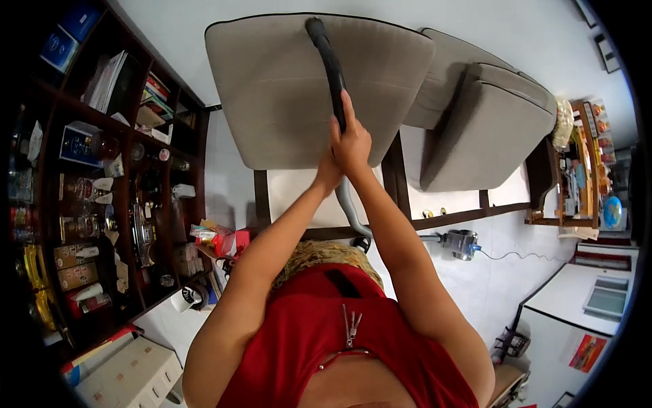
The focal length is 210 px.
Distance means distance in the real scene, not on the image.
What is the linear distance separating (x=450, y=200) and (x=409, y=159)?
40.6 centimetres

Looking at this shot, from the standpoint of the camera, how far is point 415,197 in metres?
1.199

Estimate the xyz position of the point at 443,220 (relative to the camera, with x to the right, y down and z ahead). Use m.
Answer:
(0.793, 0.185, 1.246)

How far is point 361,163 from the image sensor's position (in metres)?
0.410

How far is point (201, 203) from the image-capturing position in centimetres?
127.9

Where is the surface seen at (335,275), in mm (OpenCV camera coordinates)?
(18, 173, 413)

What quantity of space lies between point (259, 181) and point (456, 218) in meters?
1.321

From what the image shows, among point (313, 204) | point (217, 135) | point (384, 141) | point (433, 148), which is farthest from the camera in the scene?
point (217, 135)

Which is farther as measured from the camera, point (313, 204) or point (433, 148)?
point (433, 148)

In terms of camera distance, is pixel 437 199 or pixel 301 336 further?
pixel 437 199

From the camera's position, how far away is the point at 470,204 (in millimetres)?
1236

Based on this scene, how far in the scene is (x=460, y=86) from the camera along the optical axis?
2.484 feet

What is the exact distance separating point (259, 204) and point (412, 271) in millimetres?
957

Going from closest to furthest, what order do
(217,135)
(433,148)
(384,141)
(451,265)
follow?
(384,141) < (433,148) < (217,135) < (451,265)

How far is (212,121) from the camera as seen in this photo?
4.354 ft

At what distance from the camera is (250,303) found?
279mm

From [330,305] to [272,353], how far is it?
144mm

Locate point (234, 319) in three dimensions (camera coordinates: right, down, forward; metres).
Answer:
(-0.128, 0.175, 0.230)

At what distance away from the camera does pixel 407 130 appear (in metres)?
1.235

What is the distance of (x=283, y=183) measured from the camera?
1.185 m

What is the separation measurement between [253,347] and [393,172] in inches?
45.37

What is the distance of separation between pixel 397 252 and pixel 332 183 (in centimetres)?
20.2

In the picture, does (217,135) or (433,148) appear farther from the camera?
(217,135)
